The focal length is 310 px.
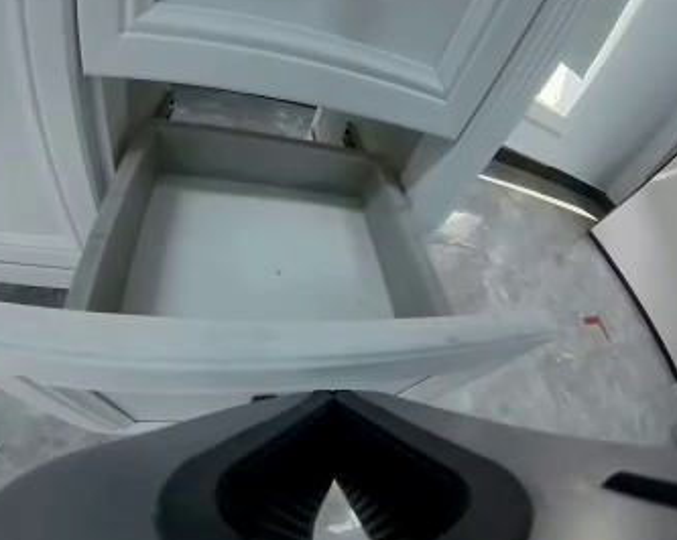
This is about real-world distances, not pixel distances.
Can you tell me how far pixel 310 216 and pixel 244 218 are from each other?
0.240ft

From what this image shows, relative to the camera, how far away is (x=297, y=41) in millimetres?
165

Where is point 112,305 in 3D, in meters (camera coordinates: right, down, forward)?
(-0.167, 0.029, 0.197)

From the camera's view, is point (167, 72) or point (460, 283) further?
point (460, 283)

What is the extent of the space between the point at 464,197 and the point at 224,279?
111.0cm

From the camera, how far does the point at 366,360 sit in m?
0.13

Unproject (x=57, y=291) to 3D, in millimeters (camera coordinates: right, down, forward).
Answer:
(-528, 50, 458)

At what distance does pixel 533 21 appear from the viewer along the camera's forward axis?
6.46 inches

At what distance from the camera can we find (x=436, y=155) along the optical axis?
0.28 metres

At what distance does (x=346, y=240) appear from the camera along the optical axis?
0.34 meters

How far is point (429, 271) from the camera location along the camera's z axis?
271 millimetres

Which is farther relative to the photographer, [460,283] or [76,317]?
[460,283]

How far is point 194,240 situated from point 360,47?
218 mm

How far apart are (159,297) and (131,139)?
15.3 centimetres

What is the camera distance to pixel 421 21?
0.17 m

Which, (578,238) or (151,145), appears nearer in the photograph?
(151,145)

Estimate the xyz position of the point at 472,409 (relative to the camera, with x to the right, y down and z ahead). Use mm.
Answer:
(294, 310, 624)

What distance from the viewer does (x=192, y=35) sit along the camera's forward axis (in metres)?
0.15

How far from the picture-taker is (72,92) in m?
0.15

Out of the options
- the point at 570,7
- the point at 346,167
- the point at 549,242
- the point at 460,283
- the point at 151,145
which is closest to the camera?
the point at 570,7

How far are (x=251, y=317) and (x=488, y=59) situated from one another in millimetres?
283

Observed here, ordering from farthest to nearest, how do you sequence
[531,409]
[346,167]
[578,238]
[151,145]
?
[578,238] > [531,409] > [346,167] > [151,145]

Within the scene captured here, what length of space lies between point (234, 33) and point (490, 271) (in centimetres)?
96.4
